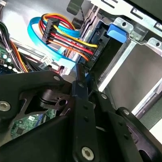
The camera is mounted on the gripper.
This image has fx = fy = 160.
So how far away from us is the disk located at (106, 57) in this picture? approx. 15.6 centimetres
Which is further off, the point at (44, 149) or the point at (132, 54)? the point at (132, 54)
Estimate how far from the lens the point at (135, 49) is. approx. 27.4 centimetres
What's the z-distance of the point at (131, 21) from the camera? approx. 13.8 centimetres
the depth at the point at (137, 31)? approx. 14.4 centimetres
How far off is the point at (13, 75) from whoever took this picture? approx. 9.0 centimetres
